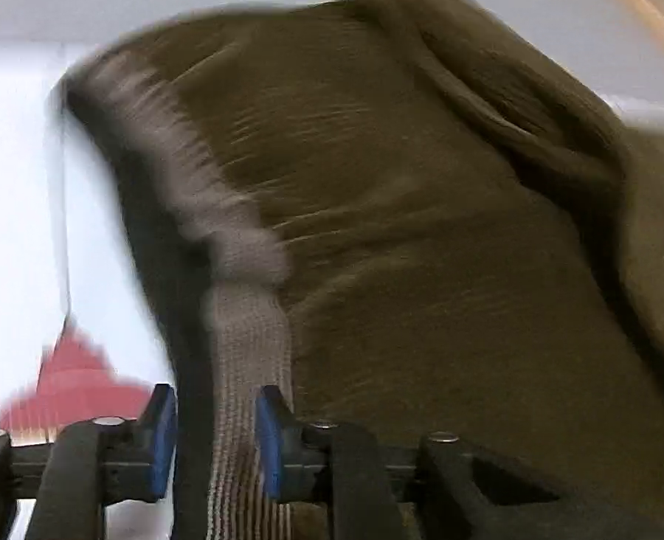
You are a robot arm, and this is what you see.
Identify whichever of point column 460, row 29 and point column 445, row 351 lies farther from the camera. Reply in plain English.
Point column 460, row 29 is deeper.
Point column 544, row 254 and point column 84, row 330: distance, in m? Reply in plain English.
It's about 0.289m.
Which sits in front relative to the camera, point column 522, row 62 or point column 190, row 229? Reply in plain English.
Point column 190, row 229 is closer to the camera.
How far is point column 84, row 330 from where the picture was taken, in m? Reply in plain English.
I'd estimate 0.228m.
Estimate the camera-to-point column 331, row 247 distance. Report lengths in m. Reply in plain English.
It's 0.283m away.
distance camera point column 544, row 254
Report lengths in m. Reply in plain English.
Estimated at 0.356m.
